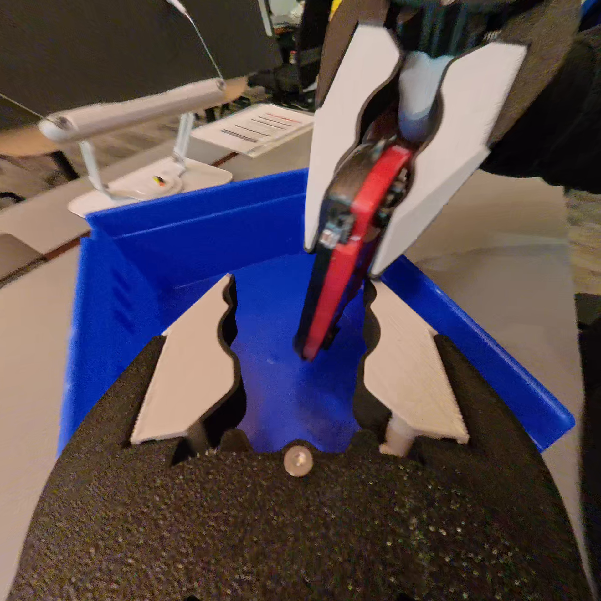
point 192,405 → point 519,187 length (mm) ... 617
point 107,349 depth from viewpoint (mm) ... 156
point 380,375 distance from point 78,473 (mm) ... 75
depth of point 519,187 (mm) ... 453
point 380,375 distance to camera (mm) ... 75
